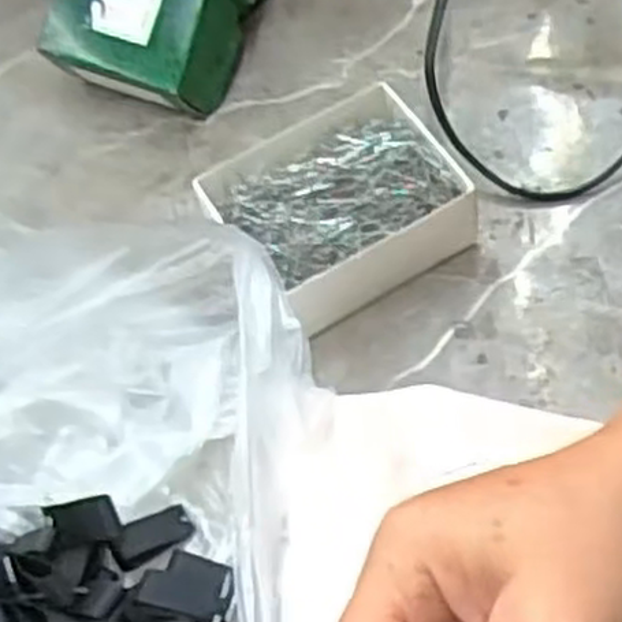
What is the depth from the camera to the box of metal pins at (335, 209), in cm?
44.9
